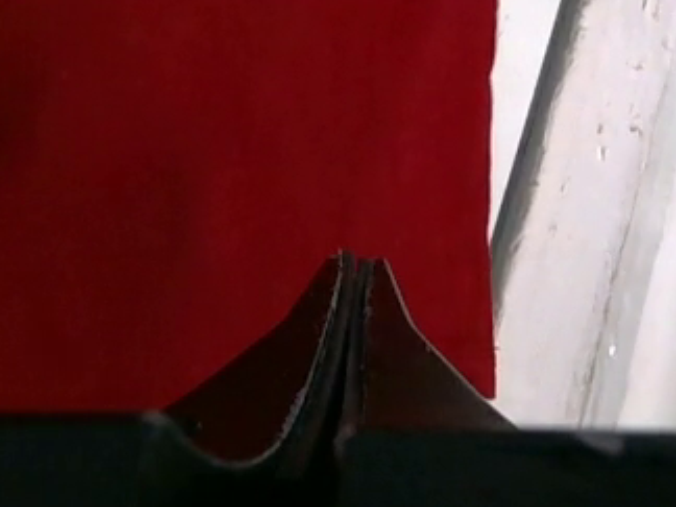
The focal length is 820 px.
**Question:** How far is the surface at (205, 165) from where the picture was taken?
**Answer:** 24 cm

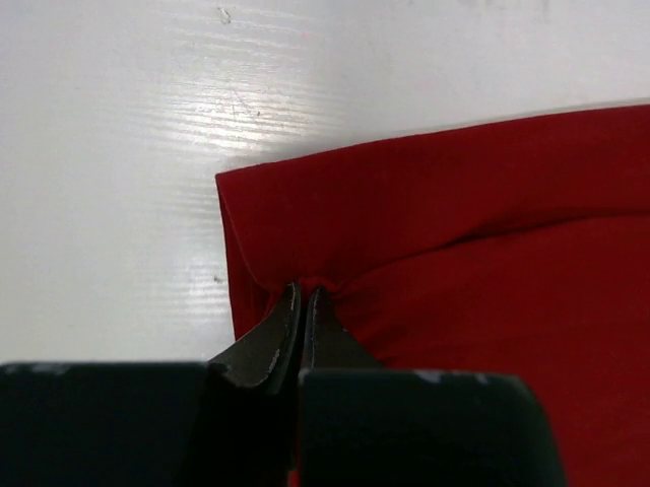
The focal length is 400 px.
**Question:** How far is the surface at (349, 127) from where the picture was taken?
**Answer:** 17 cm

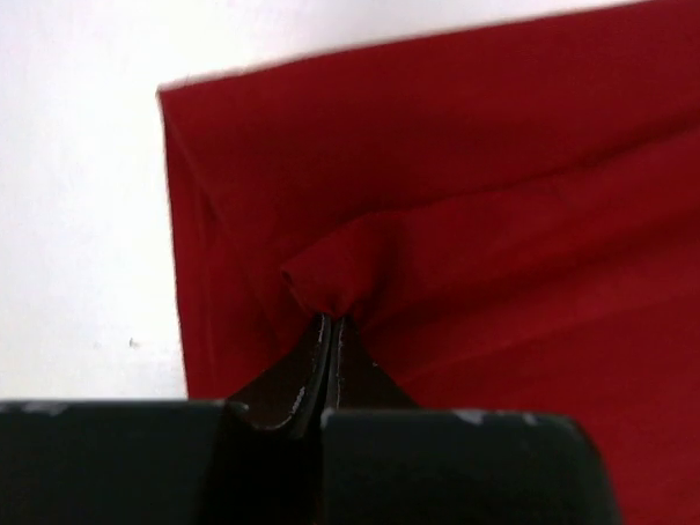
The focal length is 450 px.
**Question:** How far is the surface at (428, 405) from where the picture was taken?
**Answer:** 17 cm

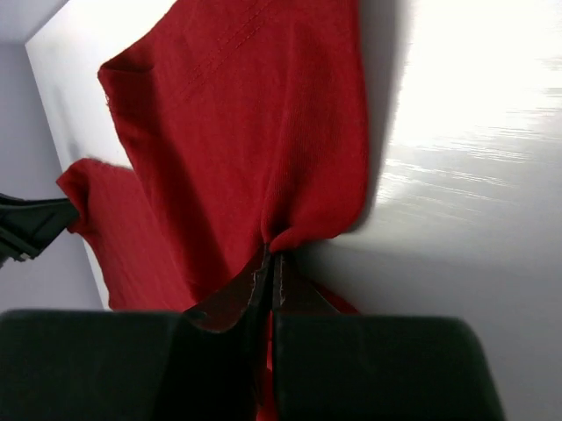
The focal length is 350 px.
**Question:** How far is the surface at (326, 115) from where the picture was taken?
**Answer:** 10 cm

